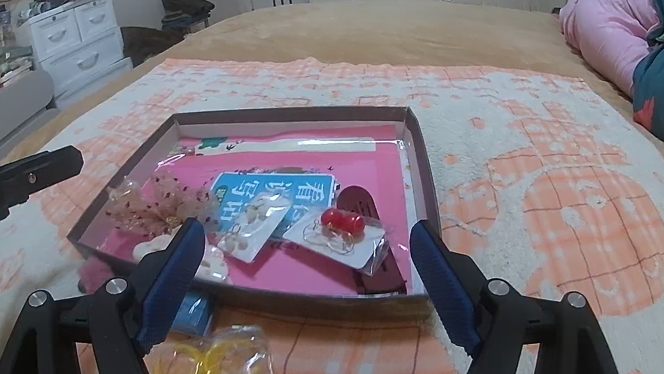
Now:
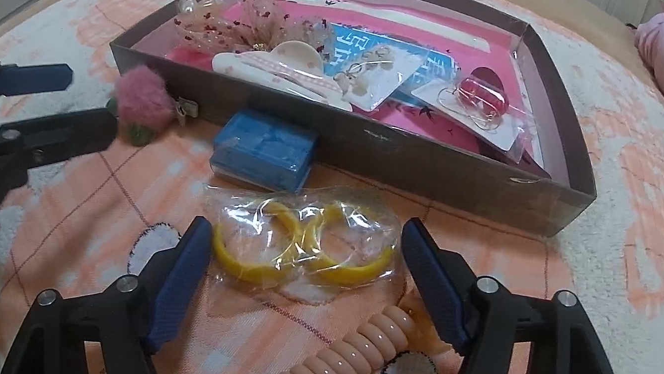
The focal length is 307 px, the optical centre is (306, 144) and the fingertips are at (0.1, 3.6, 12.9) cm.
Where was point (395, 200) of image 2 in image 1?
[276, 326]
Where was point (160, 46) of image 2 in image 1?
[101, 230]
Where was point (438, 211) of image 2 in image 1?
[311, 326]
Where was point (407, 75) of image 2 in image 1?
[280, 219]
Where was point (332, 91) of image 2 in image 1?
[215, 258]
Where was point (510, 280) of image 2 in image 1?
[376, 370]
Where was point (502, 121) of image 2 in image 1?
[362, 238]
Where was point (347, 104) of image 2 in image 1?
[225, 268]
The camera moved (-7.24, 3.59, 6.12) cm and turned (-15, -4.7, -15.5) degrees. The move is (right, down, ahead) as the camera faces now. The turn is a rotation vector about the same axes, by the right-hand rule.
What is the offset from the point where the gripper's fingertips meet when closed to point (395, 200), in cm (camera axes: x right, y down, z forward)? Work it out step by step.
Match in image 1: (276, 326)
Lens distortion: too large to triangulate
Depth by eye ≈ 14.2 cm
Right of the camera ≈ 4.3 cm
Down from the camera ≈ 2.7 cm
Offset = (right, down, depth) − fingertips = (4.3, 2.7, 14.2) − (0.1, 3.6, 12.9) = (4.2, -0.9, 1.3) cm
Between the fingers? maybe
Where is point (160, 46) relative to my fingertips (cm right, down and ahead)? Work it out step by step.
Match in image 1: (101, 230)
Lens distortion: too large to triangulate
Depth by eye ≈ 21.2 cm
Right of the camera ≈ -11.5 cm
Down from the camera ≈ -7.6 cm
Offset = (right, down, depth) − fingertips = (-11.5, -7.6, 21.2) − (0.1, 3.6, 12.9) = (-11.6, -11.2, 8.3) cm
Between the fingers? no
